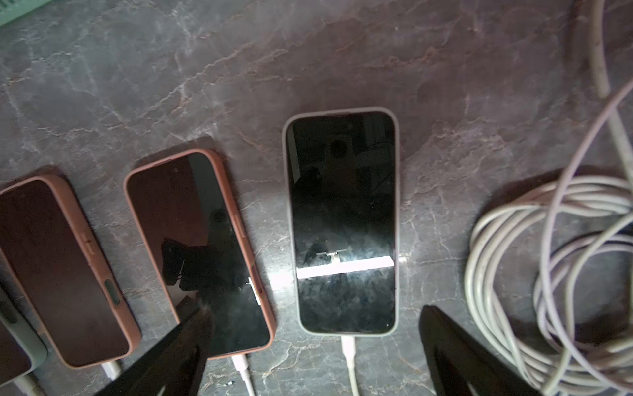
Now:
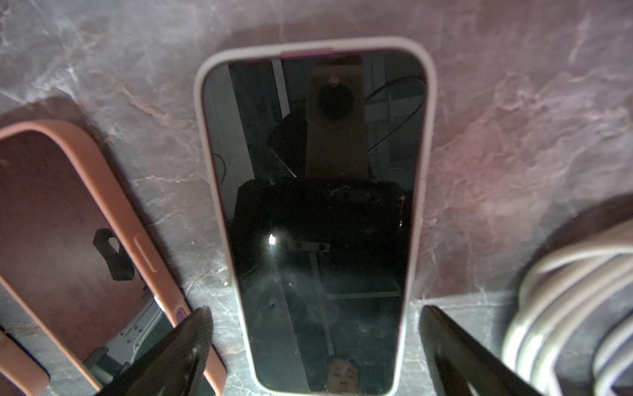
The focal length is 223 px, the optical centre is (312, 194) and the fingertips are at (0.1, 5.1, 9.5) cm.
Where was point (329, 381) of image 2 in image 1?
[351, 321]
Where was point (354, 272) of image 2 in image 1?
[365, 228]
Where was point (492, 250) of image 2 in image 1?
[447, 219]
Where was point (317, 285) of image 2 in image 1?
[343, 239]
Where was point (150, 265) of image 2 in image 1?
[242, 233]
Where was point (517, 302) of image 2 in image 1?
[471, 256]
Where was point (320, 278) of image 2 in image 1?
[344, 234]
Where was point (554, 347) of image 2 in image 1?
[490, 275]
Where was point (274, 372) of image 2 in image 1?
[313, 314]
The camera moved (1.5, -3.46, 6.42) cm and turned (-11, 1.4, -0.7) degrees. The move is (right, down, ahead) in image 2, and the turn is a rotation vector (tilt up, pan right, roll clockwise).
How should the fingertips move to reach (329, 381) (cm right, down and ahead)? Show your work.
Same point in image 1: (351, 321)
Lens distortion: small
With the camera's turn undone = (351, 321) rotated by (11, -1.4, 0.7) degrees = (341, 269)
Disparity in y = 269 − 381 = -112 px
Pixels from centre = 269 − 194 = 75 px
Depth = (focal length × move down − pixels from centre × move ahead) ÷ disparity = (223 × (-3.46) − 75 × 6.42) ÷ (-112) = (-771.58 − 481.5) ÷ (-112) = -1253.08 ÷ (-112) = 11.2 cm
Right of the camera ≈ 0.9 cm
Down from the camera ≈ 8.8 cm
From the fingertips = (right, down, depth) − fingertips = (0.9, 8.8, 11.2) − (0.1, 5.1, 9.5) = (0.8, 3.7, 1.7) cm
Is that point where the fingertips would close? no
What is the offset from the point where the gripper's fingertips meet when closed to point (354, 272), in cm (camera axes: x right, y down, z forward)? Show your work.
Same point in image 1: (365, 228)
Lens distortion: small
With the camera's turn undone = (365, 228) rotated by (11, -1.4, 0.7) degrees = (359, 185)
Disparity in y = 185 − 272 = -87 px
Pixels from centre = 185 − 194 = -9 px
Depth = (focal length × move down − pixels from centre × move ahead) ÷ disparity = (223 × (-3.46) − (-9) × 6.42) ÷ (-87) = (-771.58 − (-57.78)) ÷ (-87) = -713.8 ÷ (-87) = 8.2 cm
Right of the camera ≈ 1.6 cm
Down from the camera ≈ 2.7 cm
From the fingertips = (right, down, depth) − fingertips = (1.6, 2.7, 8.2) − (0.1, 5.1, 9.5) = (1.5, -2.4, -1.3) cm
Is that point where the fingertips would close? no
